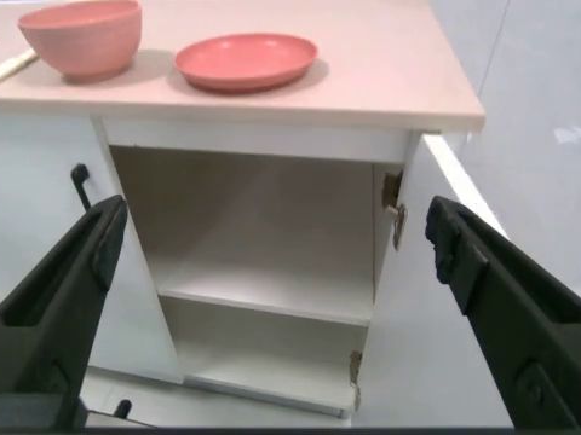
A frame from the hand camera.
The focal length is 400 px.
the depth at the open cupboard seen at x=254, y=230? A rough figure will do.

791 mm

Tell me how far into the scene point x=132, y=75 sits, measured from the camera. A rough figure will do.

482 mm

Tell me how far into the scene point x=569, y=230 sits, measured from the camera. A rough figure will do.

1162 mm

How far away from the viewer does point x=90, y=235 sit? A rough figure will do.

100 mm

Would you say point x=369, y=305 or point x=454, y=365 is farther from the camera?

point x=369, y=305

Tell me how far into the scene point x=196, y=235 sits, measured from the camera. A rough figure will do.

783 mm

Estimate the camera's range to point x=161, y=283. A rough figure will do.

690 mm

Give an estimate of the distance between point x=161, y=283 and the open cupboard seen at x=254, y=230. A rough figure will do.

209 mm

